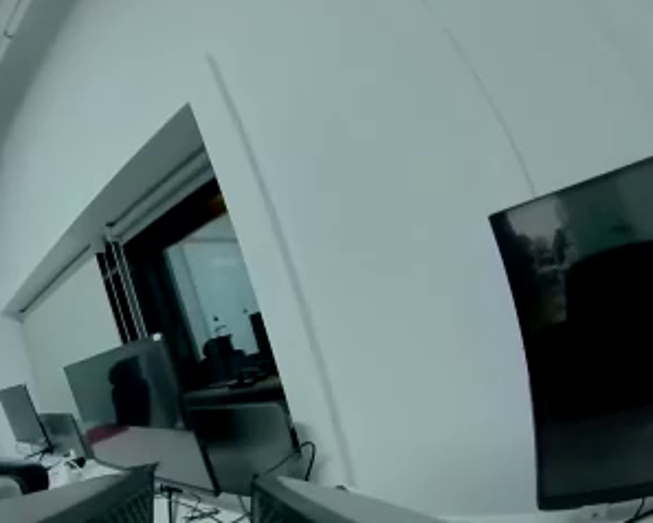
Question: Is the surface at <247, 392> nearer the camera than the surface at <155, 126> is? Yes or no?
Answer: No

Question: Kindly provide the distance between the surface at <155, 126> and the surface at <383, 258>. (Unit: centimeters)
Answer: 72.4

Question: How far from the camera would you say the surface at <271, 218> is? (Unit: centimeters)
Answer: 72.6

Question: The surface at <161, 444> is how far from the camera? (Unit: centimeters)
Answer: 59.7

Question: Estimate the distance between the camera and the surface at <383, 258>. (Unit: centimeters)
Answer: 65.5

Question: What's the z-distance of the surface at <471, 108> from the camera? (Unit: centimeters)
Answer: 59.4

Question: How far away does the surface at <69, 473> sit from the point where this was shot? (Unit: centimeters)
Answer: 83.6

